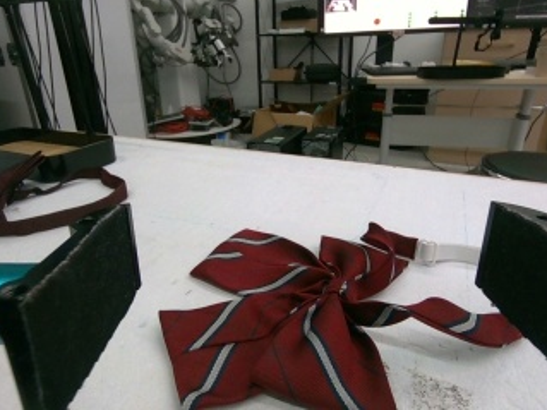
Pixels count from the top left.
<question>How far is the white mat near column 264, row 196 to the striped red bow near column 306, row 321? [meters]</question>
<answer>Roughly 0.188 m</answer>
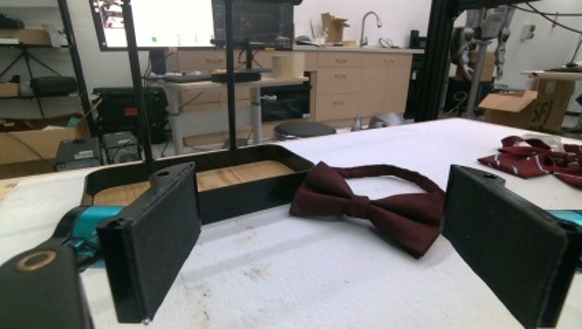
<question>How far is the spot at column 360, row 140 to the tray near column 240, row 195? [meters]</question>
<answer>Roughly 0.295 m</answer>
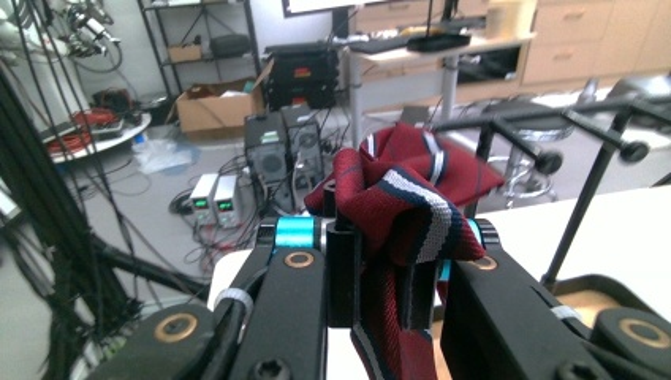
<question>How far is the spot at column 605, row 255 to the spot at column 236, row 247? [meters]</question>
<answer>Roughly 1.274 m</answer>
